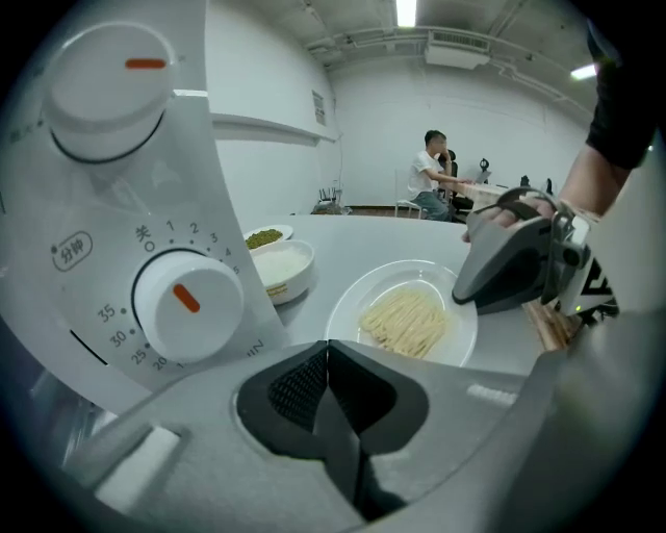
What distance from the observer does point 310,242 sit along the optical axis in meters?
0.318

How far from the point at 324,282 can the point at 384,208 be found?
343.7 centimetres

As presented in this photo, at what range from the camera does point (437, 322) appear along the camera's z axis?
123mm

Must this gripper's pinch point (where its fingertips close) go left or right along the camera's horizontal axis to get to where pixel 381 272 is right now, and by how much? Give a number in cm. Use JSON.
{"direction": "right", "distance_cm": 5.6}

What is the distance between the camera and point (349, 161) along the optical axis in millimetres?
2888

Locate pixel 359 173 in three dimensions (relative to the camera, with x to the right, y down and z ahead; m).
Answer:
(0.636, -1.878, 2.952)

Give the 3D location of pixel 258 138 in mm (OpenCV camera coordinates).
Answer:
(-704, -1268, 1266)

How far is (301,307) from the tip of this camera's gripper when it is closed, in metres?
0.075

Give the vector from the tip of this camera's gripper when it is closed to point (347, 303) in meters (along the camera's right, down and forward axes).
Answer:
(0.011, -0.013, 0.049)

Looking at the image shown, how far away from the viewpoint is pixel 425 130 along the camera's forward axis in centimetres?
208.4

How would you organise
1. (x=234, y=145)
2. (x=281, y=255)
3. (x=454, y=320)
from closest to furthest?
(x=454, y=320)
(x=281, y=255)
(x=234, y=145)

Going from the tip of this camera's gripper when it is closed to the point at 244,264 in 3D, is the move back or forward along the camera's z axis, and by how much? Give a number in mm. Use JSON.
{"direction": "back", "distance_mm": 29}

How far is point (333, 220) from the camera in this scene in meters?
0.423

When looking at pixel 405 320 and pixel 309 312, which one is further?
pixel 309 312

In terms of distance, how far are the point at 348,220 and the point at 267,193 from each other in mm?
1494

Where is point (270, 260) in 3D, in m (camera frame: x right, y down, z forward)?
(-0.076, -0.005, 0.198)

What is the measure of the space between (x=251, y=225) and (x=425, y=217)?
191.9 centimetres

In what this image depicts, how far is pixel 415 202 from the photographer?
169.8 cm

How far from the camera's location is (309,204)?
2384mm

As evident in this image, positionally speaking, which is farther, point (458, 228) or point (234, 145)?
point (234, 145)

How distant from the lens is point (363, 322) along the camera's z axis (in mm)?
141

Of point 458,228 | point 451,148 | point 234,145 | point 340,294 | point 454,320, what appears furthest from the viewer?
point 451,148

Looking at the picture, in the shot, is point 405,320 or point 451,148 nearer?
point 405,320

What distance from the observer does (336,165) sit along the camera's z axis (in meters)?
2.870

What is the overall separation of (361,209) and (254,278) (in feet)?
11.678

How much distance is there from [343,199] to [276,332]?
362.6 centimetres

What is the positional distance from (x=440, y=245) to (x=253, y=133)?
1815 millimetres
